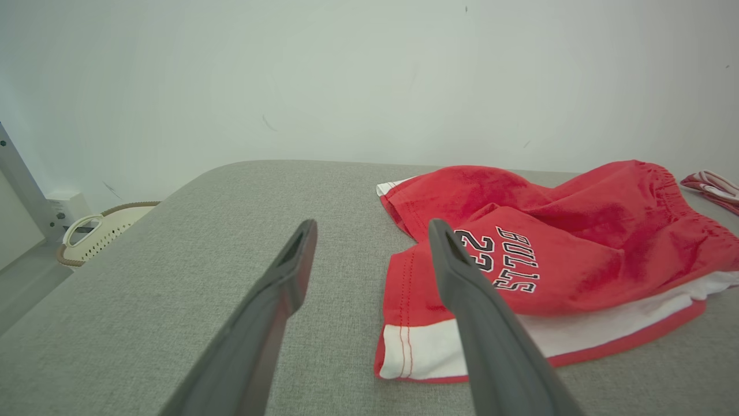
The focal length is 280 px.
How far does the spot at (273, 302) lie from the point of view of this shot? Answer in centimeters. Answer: 7.4 centimeters
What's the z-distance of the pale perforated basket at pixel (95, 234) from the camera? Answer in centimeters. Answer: 62.5 centimeters
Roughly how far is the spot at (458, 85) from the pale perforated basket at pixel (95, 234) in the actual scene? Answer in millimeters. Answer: 859 millimeters
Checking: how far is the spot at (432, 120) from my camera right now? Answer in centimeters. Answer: 57.9 centimeters
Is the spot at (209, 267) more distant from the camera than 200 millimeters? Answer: yes
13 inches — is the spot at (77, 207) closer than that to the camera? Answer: no
